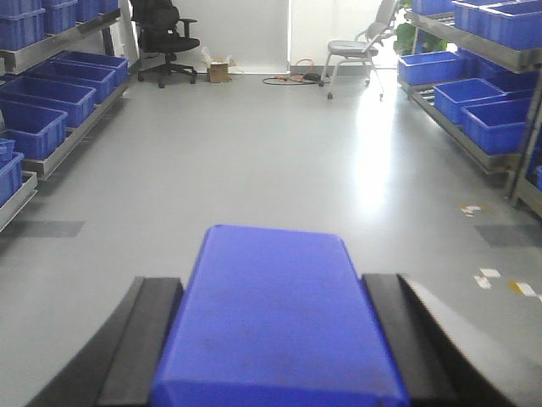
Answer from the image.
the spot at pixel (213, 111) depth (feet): 11
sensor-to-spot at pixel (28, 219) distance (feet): 7
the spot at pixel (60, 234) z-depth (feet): 6
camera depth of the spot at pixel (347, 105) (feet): 12
